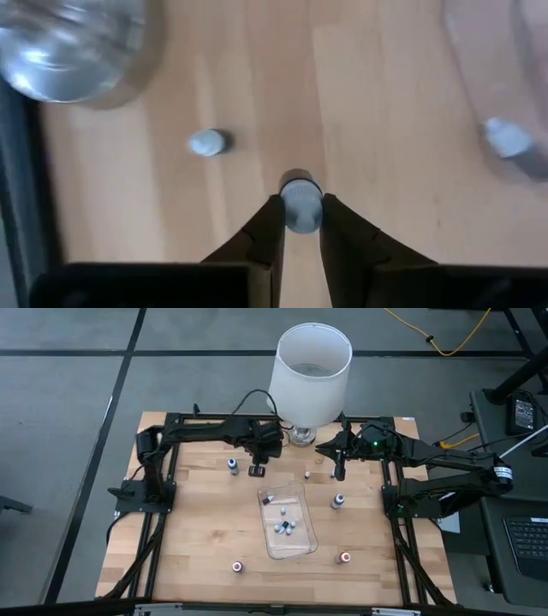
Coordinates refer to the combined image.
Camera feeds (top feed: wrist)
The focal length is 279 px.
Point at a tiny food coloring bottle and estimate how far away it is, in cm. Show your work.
Position in the image: (299, 198)
Endpoints: (284, 201), (321, 201)
Span in the image = 321 - 284 = 37 px
True span ≈ 1.3 cm
Depth = focal length * true span / span in the image = 279 * 1.3 / 37 = 9.8 cm
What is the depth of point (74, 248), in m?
0.243
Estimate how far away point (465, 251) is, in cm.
19.3
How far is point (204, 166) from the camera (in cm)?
22.1
